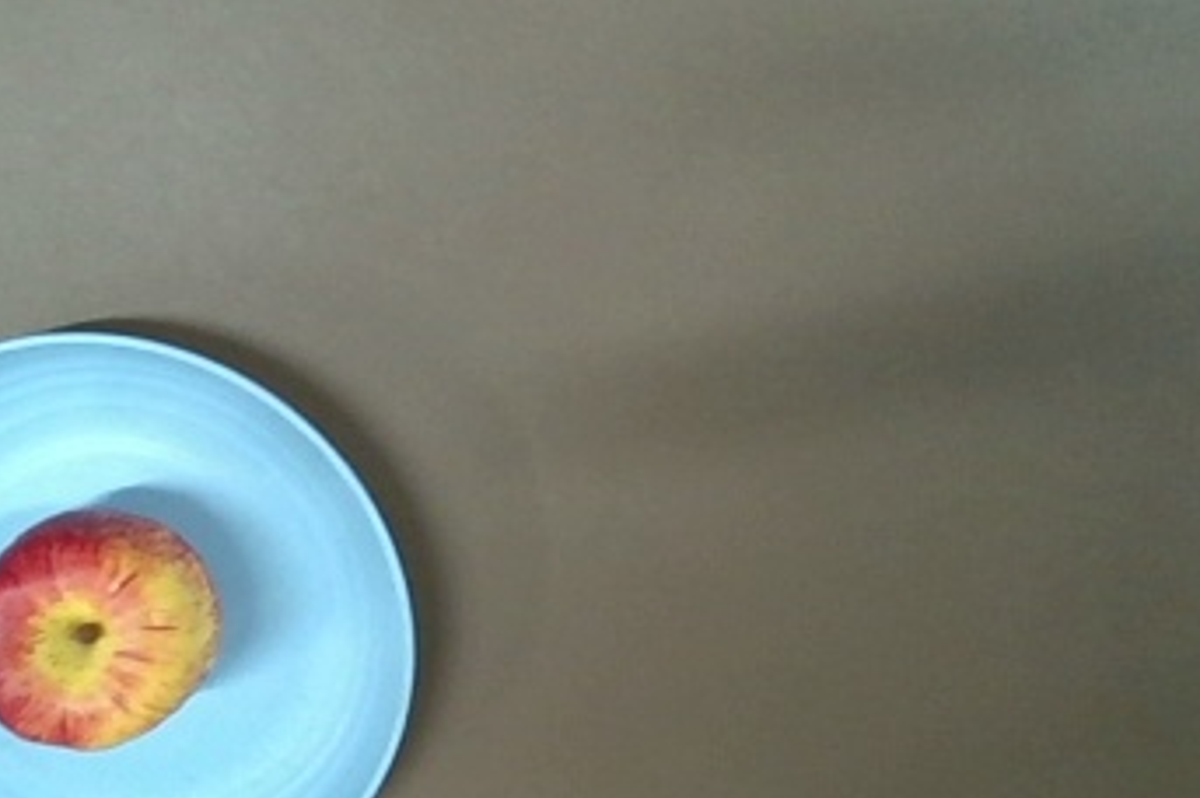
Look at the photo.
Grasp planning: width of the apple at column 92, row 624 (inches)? 2.8 inches.
